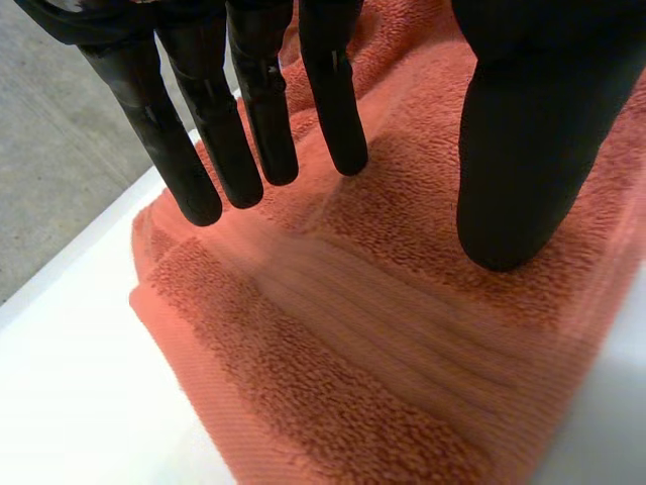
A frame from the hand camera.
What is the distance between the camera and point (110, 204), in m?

0.61 meters.

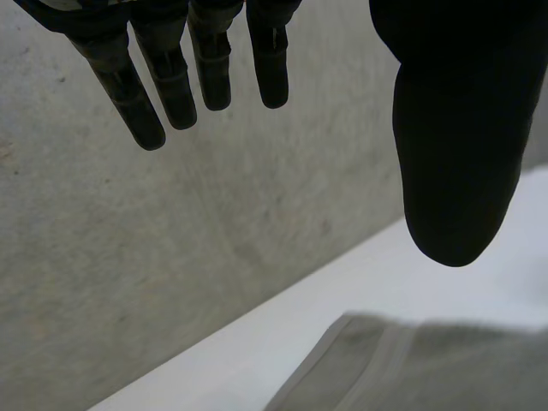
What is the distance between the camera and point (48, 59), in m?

0.52 meters.

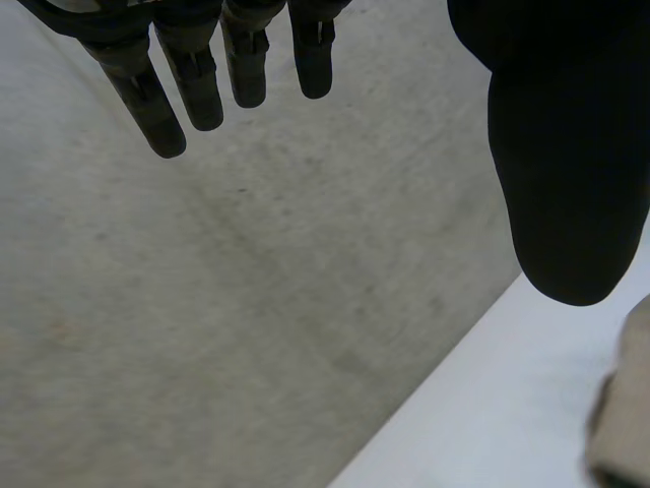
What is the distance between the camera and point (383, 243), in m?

0.69 meters.

